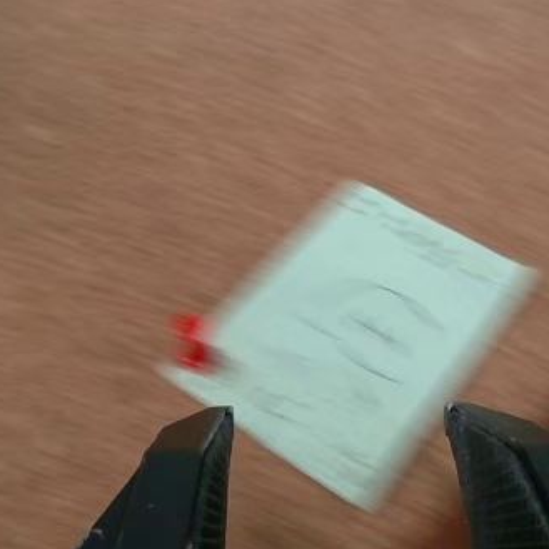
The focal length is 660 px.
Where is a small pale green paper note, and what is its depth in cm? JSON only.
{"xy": [347, 342], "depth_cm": 14.8}
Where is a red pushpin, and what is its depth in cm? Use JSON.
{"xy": [196, 354], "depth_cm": 14.1}
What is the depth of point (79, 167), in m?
0.171
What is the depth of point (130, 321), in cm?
14.8
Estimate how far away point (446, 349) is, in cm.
14.8
